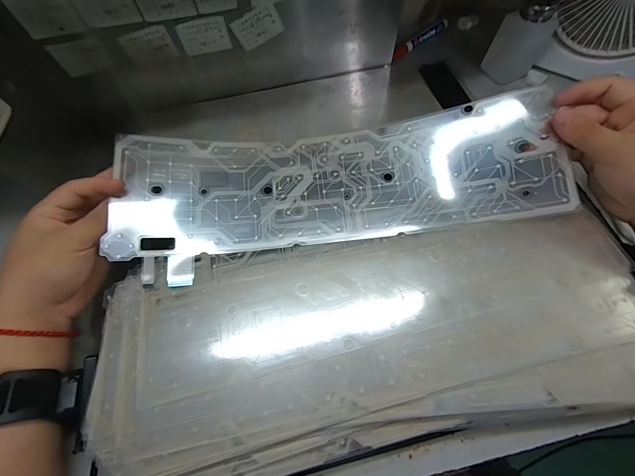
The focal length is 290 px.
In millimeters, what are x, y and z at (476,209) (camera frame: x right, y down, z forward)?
(155, -28, 281)

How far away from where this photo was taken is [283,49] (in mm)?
402

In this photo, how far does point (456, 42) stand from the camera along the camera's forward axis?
49.8 cm

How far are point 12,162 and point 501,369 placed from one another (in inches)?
19.48

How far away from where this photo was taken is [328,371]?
22.4 centimetres

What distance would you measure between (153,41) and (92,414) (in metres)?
0.41

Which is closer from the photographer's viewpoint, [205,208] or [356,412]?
[356,412]

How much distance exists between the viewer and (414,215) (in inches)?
11.22

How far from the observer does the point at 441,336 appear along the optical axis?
0.23m

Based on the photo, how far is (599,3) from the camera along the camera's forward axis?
1.266 feet

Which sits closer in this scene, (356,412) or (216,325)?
(356,412)

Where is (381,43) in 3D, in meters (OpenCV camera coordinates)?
(0.095, -0.288, 0.426)

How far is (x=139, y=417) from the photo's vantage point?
216 millimetres

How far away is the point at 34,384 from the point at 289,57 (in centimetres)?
45.6

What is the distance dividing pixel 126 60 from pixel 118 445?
0.42 m

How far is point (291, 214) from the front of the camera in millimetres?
290

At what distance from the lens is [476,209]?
28.1cm

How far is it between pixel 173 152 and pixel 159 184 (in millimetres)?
38

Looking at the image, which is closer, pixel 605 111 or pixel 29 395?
pixel 29 395

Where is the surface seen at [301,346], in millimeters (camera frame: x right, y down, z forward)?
(-13, 88, 234)

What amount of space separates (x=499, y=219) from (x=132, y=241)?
344 millimetres
